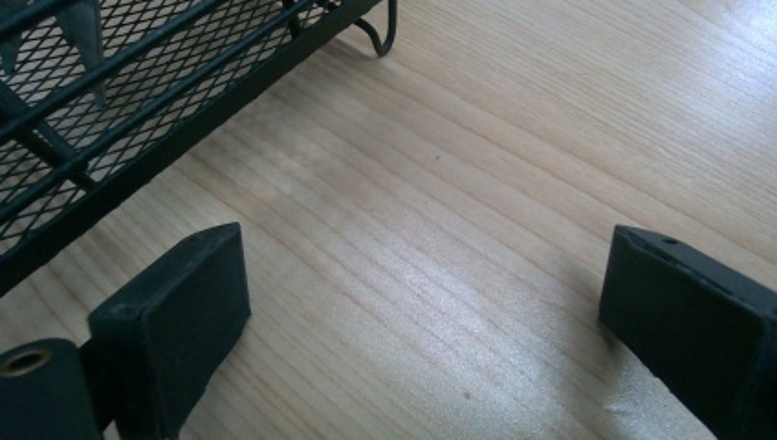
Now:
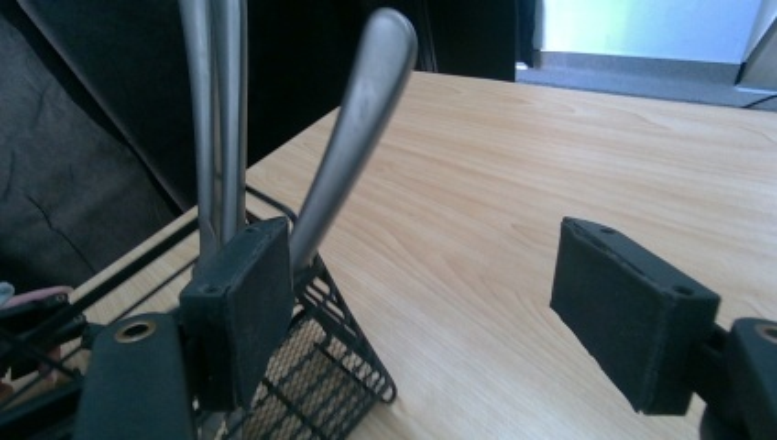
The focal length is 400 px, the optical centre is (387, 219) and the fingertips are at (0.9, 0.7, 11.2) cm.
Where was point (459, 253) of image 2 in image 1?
out of view
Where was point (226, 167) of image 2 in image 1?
out of view
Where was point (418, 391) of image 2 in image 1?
[430, 44]
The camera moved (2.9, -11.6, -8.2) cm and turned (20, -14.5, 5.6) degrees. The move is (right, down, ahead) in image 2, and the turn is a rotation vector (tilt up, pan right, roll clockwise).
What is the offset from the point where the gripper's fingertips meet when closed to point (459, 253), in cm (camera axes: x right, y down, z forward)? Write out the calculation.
Match in image 1: out of view, so can't triangulate
Estimated depth ≈ 30.6 cm
Right of the camera = (x - centre x) · depth / focal length = (459 - 387) · 30.6 / 400 = 5.5 cm
Down from the camera = (y - centre y) · depth / focal length = (253 - 219) · 30.6 / 400 = 2.6 cm
From the fingertips = (right, down, depth) - fingertips = (5.5, 2.6, 30.6) - (0.9, 0.7, 11.2) = (4.6, 1.9, 19.4) cm
Is that point where the fingertips would close? no
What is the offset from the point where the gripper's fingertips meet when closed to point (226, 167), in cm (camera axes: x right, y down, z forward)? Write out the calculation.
Match in image 1: out of view, so can't triangulate
Estimated depth ≈ 15.5 cm
Right of the camera = (x - centre x) · depth / focal length = (226 - 387) · 15.5 / 400 = -6.2 cm
Down from the camera = (y - centre y) · depth / focal length = (167 - 219) · 15.5 / 400 = -2.0 cm
From the fingertips = (right, down, depth) - fingertips = (-6.2, -2.0, 15.5) - (0.9, 0.7, 11.2) = (-7.1, -2.7, 4.3) cm
Is that point where the fingertips would close? no
